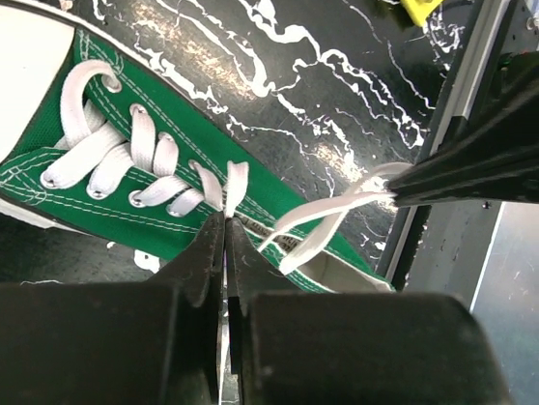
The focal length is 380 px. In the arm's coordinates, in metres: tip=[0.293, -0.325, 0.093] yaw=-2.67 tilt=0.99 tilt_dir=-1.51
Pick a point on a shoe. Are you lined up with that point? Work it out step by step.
Shoe: at (49, 124)
Going straight down, the gripper lands at: (196, 218)
Gap right in the image ≈ -0.061 m
Gap up in the image ≈ 0.038 m
Image right, in the arm's axes = (cos(yaw), sin(yaw)) = (cos(-2.67), sin(-2.67)) = (-0.891, -0.454)
Image up, in the arm's axes = (-sin(yaw), cos(yaw)) = (0.454, -0.891)
Move = gap right × image right + gap up × image up = -0.061 × (-0.891, -0.454) + 0.038 × (0.454, -0.891) = (0.072, -0.006) m
New position = tip + move = (0.293, -0.325) + (0.072, -0.006) = (0.365, -0.331) m
Length of the move = √(0.072² + (-0.006)²) = 0.072 m
Lined up (within 0.02 m)? 0.072 ≥ 0.02, so no
